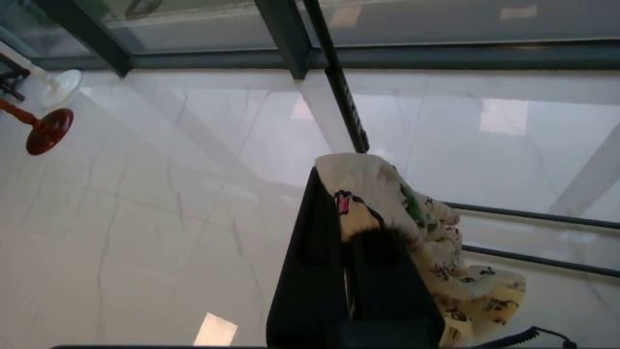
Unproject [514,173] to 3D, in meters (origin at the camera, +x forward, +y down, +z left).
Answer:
(1.081, -0.017, -0.715)

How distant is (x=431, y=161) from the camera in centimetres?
119.4

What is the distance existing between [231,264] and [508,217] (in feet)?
3.29

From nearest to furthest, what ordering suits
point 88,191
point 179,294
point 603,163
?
point 603,163 < point 179,294 < point 88,191

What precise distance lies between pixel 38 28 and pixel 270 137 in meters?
2.08

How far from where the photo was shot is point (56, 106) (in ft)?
7.33

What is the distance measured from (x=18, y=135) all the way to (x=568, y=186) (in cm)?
312.5

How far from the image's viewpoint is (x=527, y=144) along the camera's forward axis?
1.10 m

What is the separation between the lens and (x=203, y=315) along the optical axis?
1.18 metres

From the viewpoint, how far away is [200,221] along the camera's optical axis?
1.39m

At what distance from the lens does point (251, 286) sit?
1.18 m

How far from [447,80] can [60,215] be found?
6.684 feet

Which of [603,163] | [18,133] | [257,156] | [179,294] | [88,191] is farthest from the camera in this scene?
[18,133]

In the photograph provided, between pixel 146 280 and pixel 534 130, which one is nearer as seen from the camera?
pixel 534 130

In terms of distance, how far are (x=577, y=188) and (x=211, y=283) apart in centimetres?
131.3

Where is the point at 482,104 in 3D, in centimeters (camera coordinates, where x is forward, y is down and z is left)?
(122.3, -28.7, -68.4)

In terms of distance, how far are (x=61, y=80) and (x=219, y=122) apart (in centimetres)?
160.4

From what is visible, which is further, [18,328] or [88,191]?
[88,191]

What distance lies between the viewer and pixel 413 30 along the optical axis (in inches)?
52.13

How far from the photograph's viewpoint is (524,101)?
46.15 inches

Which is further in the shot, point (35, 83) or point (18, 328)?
point (35, 83)

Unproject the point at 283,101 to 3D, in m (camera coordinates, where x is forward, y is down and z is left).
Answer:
(1.552, -0.375, 0.117)

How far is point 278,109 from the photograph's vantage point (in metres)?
1.54
